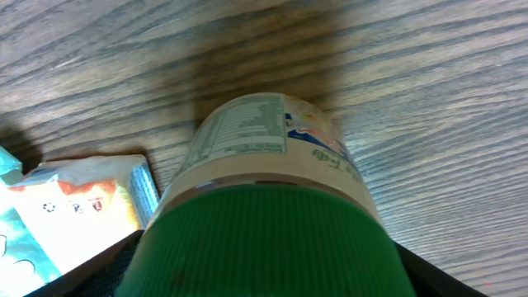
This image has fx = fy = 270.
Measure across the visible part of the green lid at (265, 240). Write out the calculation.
True size ~ 5.6 cm
Endpoints: (141, 240), (392, 240)
Apparent size = 392 - 141 = 251 px
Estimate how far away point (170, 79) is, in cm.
10.7
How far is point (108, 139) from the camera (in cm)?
12.1
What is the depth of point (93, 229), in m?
0.11
